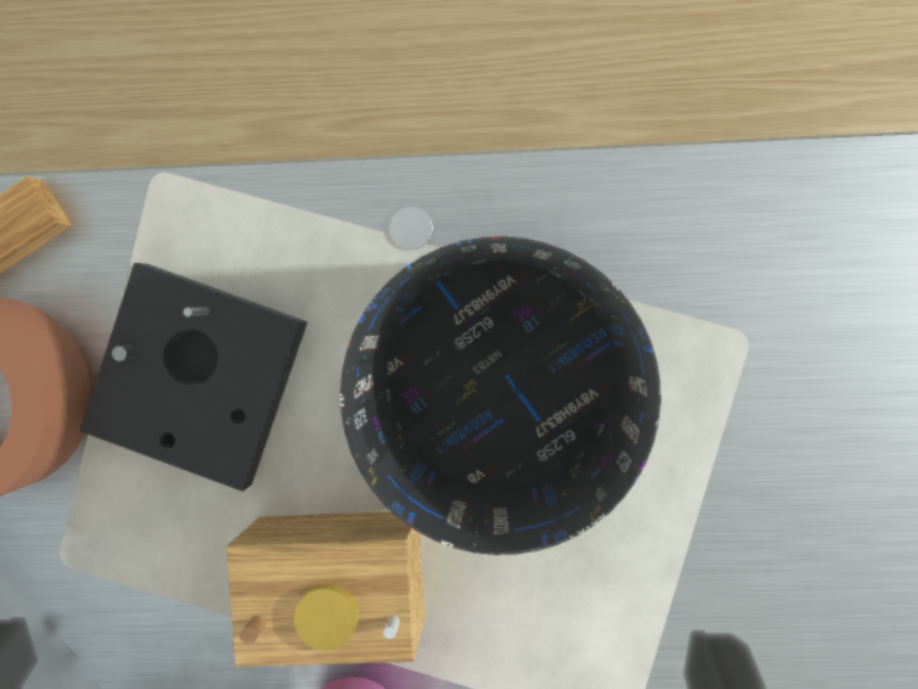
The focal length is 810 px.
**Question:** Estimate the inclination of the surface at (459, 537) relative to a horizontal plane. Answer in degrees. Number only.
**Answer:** 89

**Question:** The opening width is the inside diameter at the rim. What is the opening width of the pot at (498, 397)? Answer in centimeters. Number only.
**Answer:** 13.3

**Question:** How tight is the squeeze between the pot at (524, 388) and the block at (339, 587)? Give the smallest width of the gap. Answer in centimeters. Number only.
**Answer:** 2.3

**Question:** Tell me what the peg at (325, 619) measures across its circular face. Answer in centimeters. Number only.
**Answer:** 3.1

